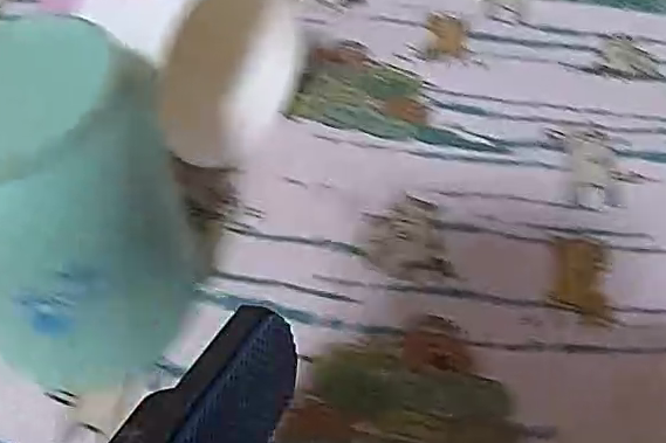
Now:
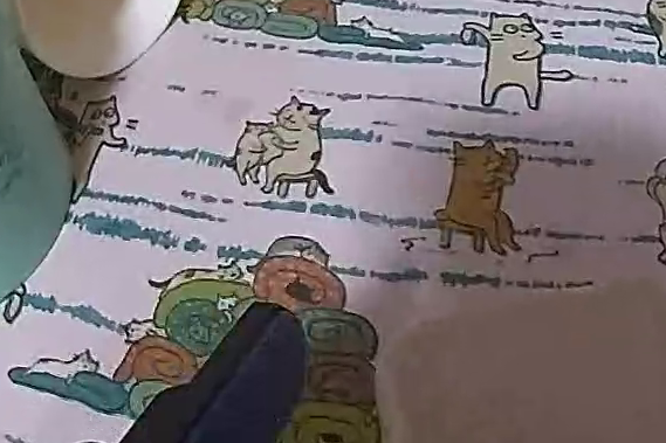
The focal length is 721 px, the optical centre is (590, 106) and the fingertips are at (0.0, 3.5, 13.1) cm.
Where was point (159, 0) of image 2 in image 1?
[269, 99]
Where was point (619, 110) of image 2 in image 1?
out of view
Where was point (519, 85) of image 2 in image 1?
[597, 185]
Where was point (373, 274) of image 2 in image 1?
[500, 345]
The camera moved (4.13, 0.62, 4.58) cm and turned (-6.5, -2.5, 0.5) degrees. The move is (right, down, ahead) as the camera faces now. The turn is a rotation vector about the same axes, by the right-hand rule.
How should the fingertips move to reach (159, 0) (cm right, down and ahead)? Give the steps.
Same point in image 1: (269, 99)
Lens distortion: too large to triangulate
Depth by eye ≈ 23.8 cm
Right of the camera ≈ -16.5 cm
Down from the camera ≈ -4.1 cm
From the fingertips = (right, down, depth) - fingertips = (-16.5, -4.1, 23.8) - (0.0, 3.5, 13.1) = (-16.5, -7.6, 10.7) cm
Would the fingertips close on that exact spot? no
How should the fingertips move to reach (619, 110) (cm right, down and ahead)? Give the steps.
Same point in image 1: out of view, so can't triangulate
Depth by eye ≈ 25.3 cm
Right of the camera = (x - centre x) × depth / focal length = (619 - 590) × 25.3 / 721 = 1.0 cm
Down from the camera = (y - centre y) × depth / focal length = (110 - 106) × 25.3 / 721 = 0.1 cm
From the fingertips = (right, down, depth) - fingertips = (1.0, 0.1, 25.3) - (0.0, 3.5, 13.1) = (1.0, -3.4, 12.2) cm
Would the fingertips close on that exact spot? no
